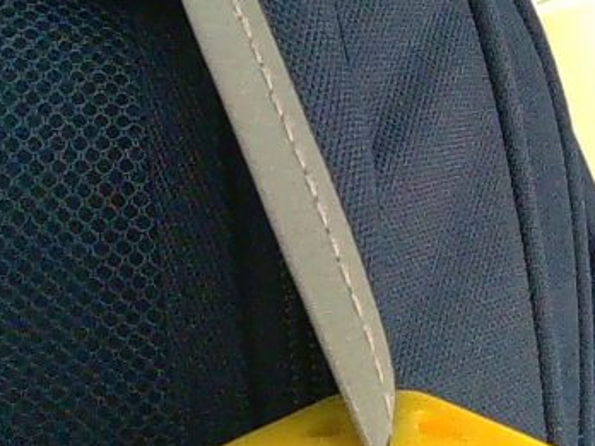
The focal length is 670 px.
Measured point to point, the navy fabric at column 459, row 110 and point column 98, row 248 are 6.9 cm apart.
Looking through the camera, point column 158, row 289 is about 10.1 cm away.
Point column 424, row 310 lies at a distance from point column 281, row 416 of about 3.0 cm.
